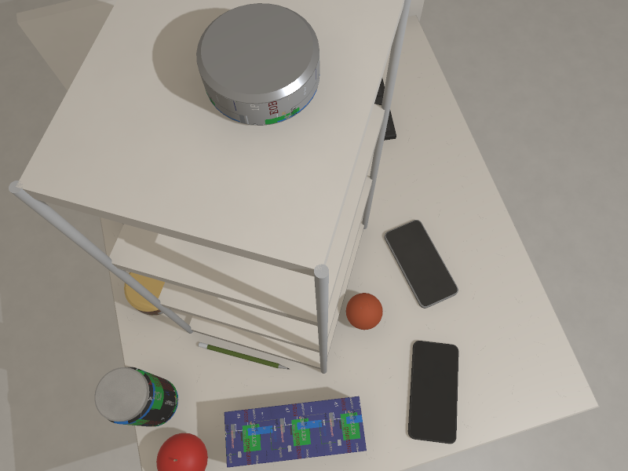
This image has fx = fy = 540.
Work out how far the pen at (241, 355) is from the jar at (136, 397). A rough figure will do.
About 8 inches
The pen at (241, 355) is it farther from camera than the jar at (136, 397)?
Yes
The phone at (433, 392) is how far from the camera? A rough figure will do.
About 32 inches
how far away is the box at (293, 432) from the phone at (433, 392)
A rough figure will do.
About 9 inches
